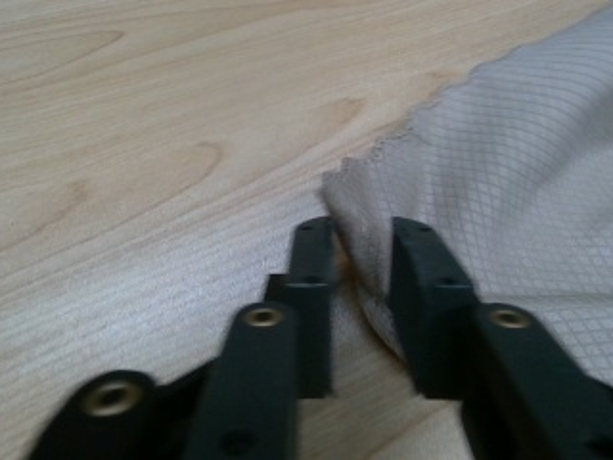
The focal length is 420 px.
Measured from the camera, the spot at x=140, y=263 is 11.7 centimeters away.
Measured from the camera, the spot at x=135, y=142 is 13.5 centimeters away.
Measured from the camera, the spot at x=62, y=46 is 15.2 centimeters away.
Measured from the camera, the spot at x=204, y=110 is 14.1 centimeters away.
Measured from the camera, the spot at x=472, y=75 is 12.5 centimeters away.
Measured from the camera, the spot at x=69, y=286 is 11.4 centimeters away.
